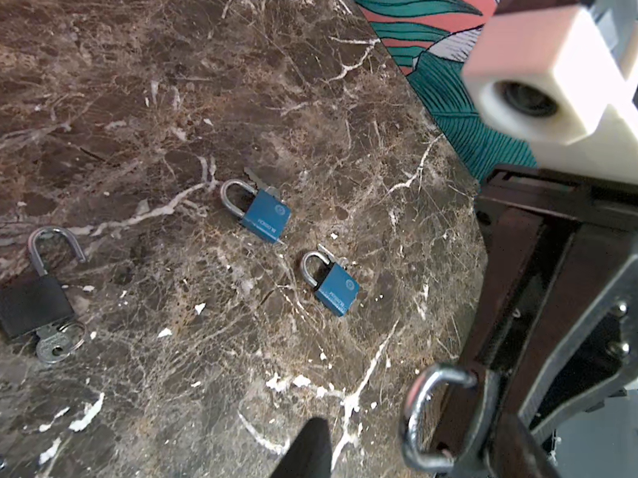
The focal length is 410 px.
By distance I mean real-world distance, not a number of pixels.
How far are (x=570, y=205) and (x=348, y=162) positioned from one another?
364 mm

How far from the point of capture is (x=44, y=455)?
0.27 m

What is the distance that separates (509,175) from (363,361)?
0.27m

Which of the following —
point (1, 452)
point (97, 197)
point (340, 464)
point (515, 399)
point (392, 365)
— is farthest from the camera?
point (392, 365)

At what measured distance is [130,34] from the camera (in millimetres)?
397

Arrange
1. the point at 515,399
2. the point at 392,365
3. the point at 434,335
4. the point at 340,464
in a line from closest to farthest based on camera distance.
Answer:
the point at 515,399, the point at 340,464, the point at 392,365, the point at 434,335

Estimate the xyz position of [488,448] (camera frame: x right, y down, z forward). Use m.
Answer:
(0.052, 0.060, 0.122)

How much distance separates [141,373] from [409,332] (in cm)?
25.2

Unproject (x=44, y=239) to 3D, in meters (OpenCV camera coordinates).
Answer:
(-0.170, -0.002, 0.309)

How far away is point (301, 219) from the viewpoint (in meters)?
0.42

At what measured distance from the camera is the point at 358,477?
0.36m

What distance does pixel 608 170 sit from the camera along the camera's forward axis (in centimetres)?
12.9

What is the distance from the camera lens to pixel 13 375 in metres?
0.28

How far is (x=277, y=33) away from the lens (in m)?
0.50

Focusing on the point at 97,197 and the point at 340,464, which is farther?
the point at 340,464

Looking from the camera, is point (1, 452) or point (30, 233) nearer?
point (1, 452)

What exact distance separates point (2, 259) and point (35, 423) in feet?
0.30

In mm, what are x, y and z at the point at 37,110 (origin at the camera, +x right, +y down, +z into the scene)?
(-193, -88, 335)

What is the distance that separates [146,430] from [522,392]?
0.834 feet

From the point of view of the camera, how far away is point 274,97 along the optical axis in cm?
46.3

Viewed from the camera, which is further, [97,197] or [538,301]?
[97,197]

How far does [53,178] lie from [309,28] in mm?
352

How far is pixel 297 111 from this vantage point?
0.47 meters
